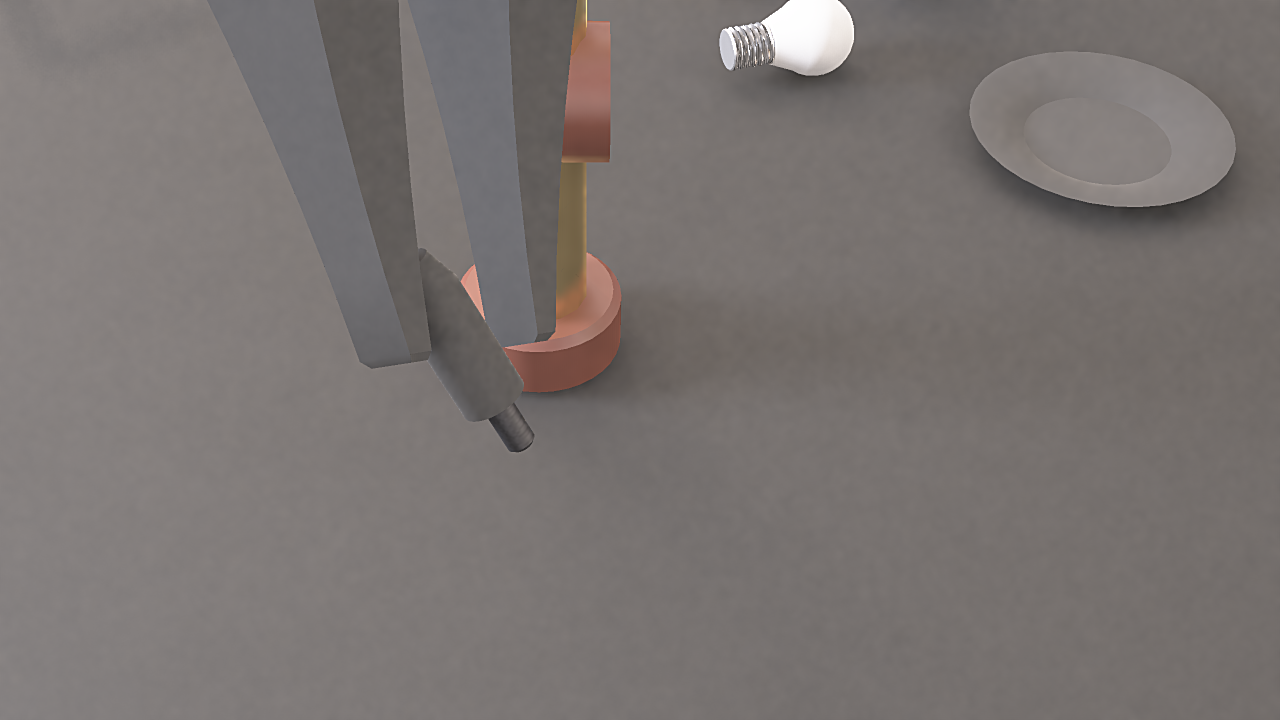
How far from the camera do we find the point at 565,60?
11.83 inches

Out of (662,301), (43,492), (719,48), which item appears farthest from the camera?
(719,48)

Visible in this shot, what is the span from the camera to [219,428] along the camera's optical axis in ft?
2.53

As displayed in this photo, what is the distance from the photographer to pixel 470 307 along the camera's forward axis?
278 millimetres

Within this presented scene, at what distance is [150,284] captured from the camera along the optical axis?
844mm

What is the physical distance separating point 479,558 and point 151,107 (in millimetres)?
399

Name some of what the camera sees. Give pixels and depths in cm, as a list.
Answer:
- bulb (793, 39): 96.2 cm
- plug (471, 356): 27.8 cm

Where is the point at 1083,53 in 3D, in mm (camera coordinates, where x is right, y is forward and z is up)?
(271, 994, 188)

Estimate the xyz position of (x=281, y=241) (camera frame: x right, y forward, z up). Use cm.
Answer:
(-19.2, 87.1, 6.4)

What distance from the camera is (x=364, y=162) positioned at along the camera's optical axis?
0.852 feet

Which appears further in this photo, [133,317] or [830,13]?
[830,13]

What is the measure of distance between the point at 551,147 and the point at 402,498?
0.47 meters

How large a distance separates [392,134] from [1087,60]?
2.637 feet

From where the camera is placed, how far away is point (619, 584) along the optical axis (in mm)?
710

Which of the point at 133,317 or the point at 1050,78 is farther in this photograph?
the point at 1050,78

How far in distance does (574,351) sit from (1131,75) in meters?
0.42

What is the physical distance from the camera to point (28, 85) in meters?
0.97

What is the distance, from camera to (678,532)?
0.73 meters
